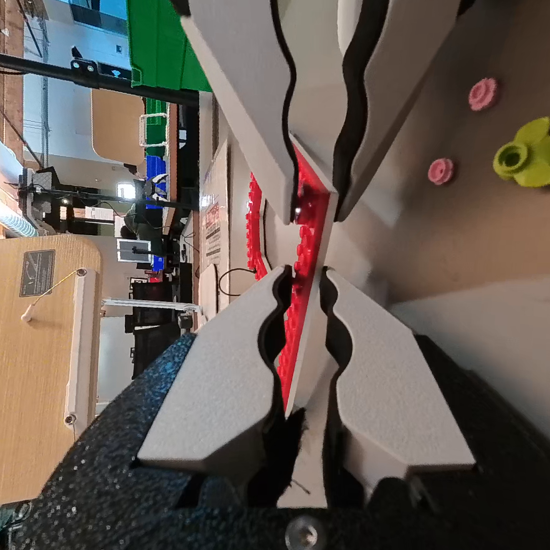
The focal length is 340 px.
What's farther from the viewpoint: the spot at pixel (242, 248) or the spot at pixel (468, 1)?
the spot at pixel (242, 248)
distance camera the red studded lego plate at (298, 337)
approximately 14.6cm
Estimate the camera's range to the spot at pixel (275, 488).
approximately 21.1cm
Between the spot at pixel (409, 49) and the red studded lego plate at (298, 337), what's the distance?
approximately 10.6cm
